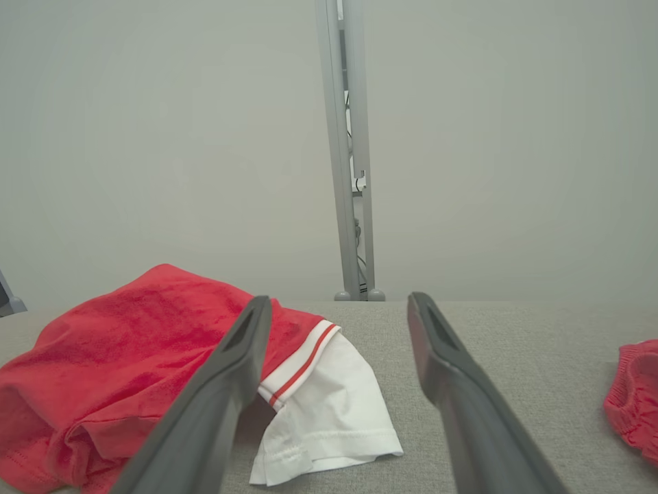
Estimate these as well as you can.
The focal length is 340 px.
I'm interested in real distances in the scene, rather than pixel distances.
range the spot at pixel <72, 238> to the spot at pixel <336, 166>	67.5 cm.
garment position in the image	<123, 364>
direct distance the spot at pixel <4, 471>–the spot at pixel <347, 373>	24.7 cm.
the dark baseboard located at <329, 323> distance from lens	Not in this picture.
